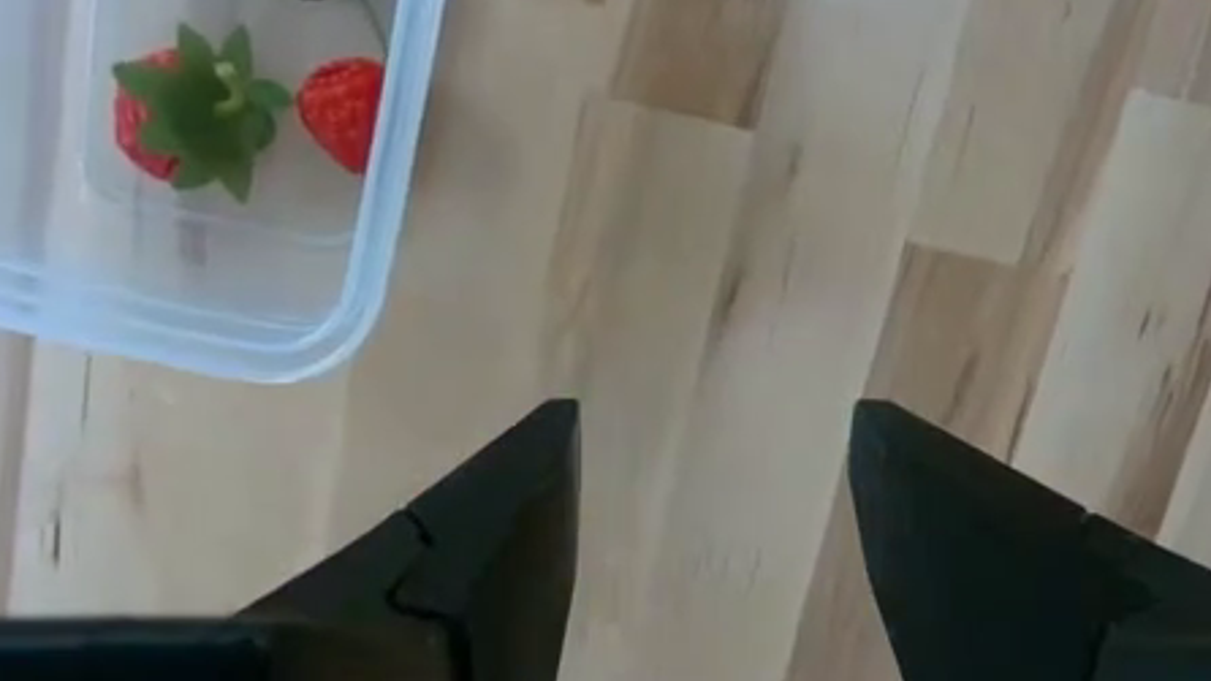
Is the red strawberry at pixel <340, 90> narrow enough to fit in the gripper, which opens to 40 mm?
(A) Yes
(B) No
(A) Yes
Should the red strawberry at pixel <340, 90> be moved right or left so that it lands in the horizontal middle of the photo?
(A) right
(B) left
(A) right
